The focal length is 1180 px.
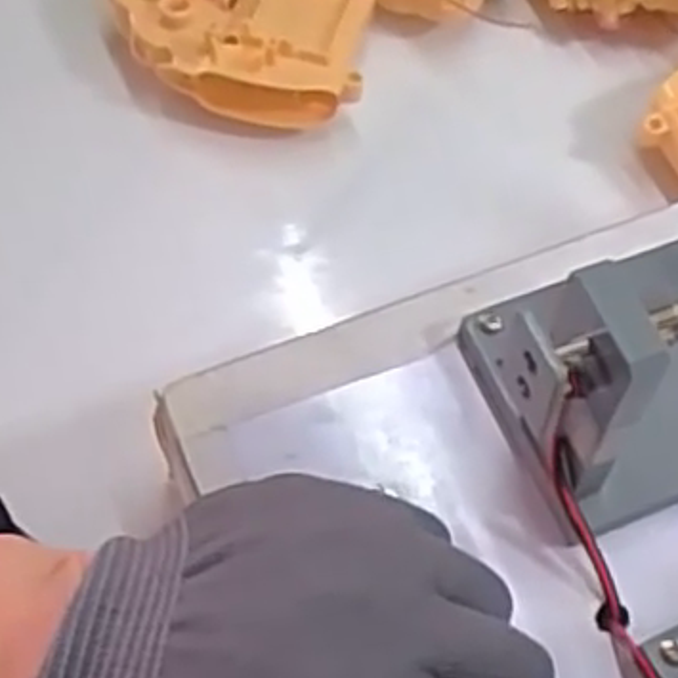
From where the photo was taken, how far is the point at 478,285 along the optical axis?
34.0 centimetres

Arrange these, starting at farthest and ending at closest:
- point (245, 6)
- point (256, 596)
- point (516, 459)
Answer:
point (245, 6) → point (516, 459) → point (256, 596)

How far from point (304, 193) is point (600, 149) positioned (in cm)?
11.5

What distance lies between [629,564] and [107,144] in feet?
0.881

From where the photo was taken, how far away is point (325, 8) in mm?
443

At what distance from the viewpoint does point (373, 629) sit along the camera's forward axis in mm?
247

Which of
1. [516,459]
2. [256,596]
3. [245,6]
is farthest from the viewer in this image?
[245,6]

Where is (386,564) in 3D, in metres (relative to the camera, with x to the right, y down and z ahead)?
(0.011, 0.050, 0.262)

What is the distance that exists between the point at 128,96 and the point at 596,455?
0.261m

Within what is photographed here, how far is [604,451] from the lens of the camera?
0.912ft

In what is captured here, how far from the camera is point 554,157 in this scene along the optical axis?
0.446 m

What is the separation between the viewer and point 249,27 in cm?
42.6

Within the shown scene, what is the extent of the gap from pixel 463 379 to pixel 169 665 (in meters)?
0.118

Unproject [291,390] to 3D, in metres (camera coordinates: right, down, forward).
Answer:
(-0.013, 0.014, 0.325)

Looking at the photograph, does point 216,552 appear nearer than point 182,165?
Yes

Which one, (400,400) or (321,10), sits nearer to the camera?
(400,400)

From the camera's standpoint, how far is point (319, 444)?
31.6 centimetres

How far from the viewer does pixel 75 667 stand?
10.14 inches

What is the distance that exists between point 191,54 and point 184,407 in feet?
0.527

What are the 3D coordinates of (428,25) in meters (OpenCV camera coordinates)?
(0.036, -0.125, 0.466)

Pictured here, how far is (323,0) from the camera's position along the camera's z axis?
0.445 m

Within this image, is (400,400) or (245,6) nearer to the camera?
(400,400)

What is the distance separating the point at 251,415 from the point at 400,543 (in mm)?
69
